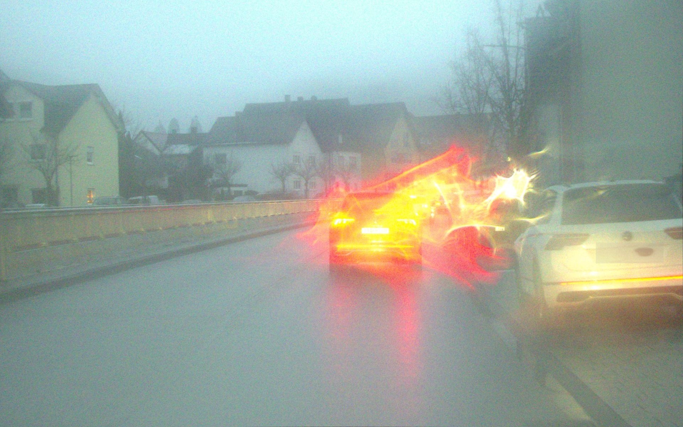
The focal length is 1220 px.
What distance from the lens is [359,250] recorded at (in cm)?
2264

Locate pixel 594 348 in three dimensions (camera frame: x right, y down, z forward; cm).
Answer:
(261, 138, 1260)

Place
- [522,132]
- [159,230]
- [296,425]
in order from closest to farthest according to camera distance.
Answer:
[296,425] < [522,132] < [159,230]

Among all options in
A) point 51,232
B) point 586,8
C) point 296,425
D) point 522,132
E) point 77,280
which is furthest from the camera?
point 586,8

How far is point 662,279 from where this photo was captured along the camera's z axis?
12.9m

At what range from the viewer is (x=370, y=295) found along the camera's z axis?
74.1ft

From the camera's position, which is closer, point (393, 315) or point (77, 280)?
point (77, 280)

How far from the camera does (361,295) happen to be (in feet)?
74.0

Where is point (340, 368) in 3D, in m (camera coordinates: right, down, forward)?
(-0.01, 1.40, 11.06)

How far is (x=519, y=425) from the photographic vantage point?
27.5 feet

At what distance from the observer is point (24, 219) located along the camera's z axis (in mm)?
20438

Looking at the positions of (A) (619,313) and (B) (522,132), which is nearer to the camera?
(A) (619,313)

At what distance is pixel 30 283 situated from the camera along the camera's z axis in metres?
18.0

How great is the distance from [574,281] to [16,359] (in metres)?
5.82

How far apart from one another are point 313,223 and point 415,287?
2.26 metres

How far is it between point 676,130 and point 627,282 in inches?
827

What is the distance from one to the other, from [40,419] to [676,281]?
23.9 ft

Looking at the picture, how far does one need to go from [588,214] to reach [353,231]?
32.9 ft

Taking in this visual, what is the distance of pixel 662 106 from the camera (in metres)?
32.8

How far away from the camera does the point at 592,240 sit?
42.6 feet

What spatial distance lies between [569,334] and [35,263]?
10.00m

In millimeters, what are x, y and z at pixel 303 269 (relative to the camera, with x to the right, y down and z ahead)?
(-709, 1041, 22652)

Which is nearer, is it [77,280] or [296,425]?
[296,425]
